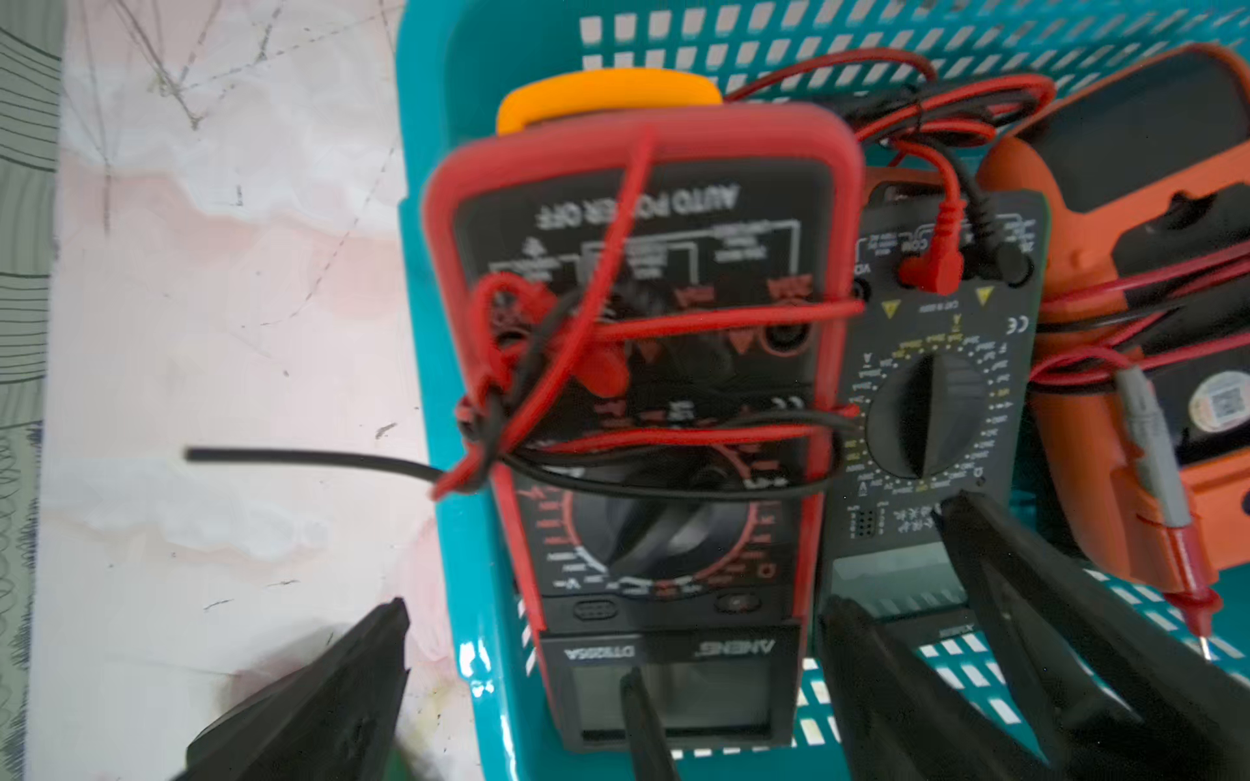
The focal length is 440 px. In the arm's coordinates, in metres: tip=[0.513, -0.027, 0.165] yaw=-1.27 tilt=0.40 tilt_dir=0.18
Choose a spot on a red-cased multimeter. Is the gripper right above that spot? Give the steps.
Red-cased multimeter: at (687, 600)
Going straight down, the gripper lands at: (612, 571)
Error right in the picture ~ 0.022 m
Error up in the picture ~ -0.011 m
Picture right, in the arm's axes = (cos(yaw), sin(yaw)) = (cos(-1.27), sin(-1.27)) = (0.296, -0.955)
Picture up, in the arm's axes = (-sin(yaw), cos(yaw)) = (0.955, 0.296)
Move = error right * picture right + error up * picture up = 0.022 * (0.296, -0.955) + (-0.011) * (0.955, 0.296) = (-0.004, -0.024) m
Target = tip + move = (0.513, -0.027) + (-0.004, -0.024) = (0.509, -0.051) m
Length of the move = sqrt((-0.004)**2 + (-0.024)**2) = 0.024 m
Lined up (within 0.02 m)? 0.024 >= 0.02, so no
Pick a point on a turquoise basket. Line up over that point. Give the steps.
Turquoise basket: at (475, 50)
Going straight down, the gripper lands at: (612, 571)
Error right in the picture ~ -0.039 m
Error up in the picture ~ 0.139 m
Picture right, in the arm's axes = (cos(yaw), sin(yaw)) = (cos(-1.27), sin(-1.27)) = (0.296, -0.955)
Picture up, in the arm's axes = (-sin(yaw), cos(yaw)) = (0.955, 0.296)
Move = error right * picture right + error up * picture up = -0.039 * (0.296, -0.955) + 0.139 * (0.955, 0.296) = (0.121, 0.078) m
Target = tip + move = (0.513, -0.027) + (0.121, 0.078) = (0.634, 0.051) m
Length of the move = sqrt(0.121**2 + 0.078**2) = 0.144 m
Lined up before the move (within 0.02 m)? 0.144 >= 0.02, so no
